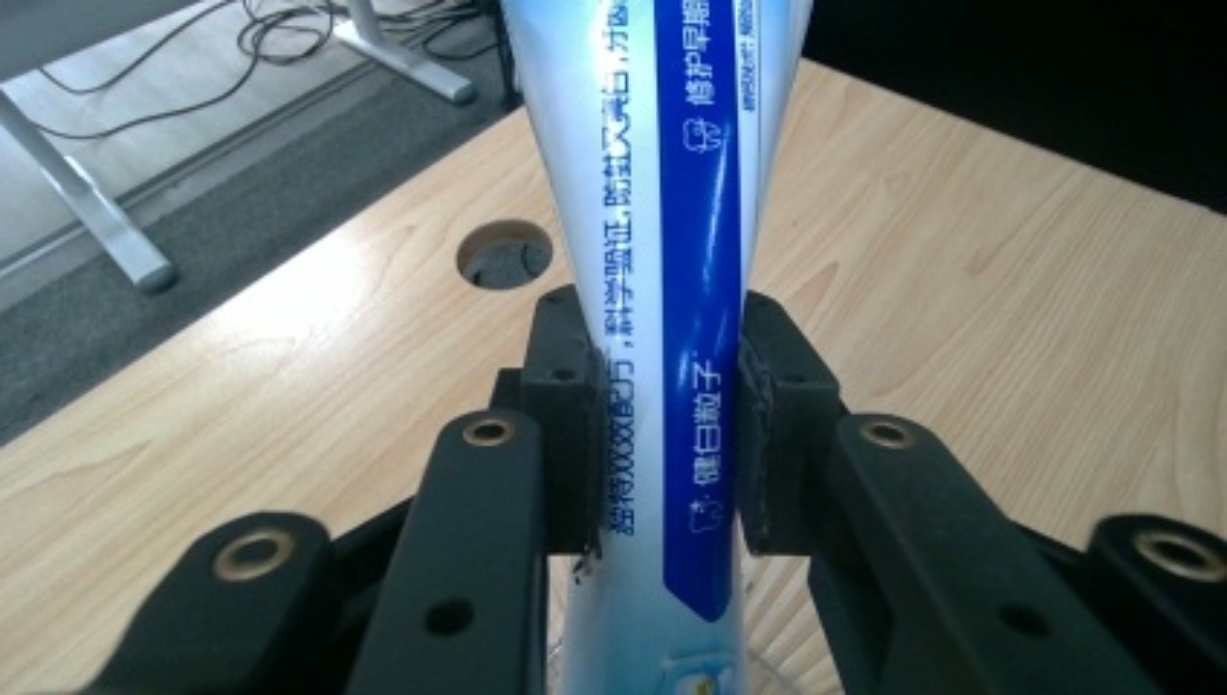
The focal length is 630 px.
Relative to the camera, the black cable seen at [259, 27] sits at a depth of 158 cm.
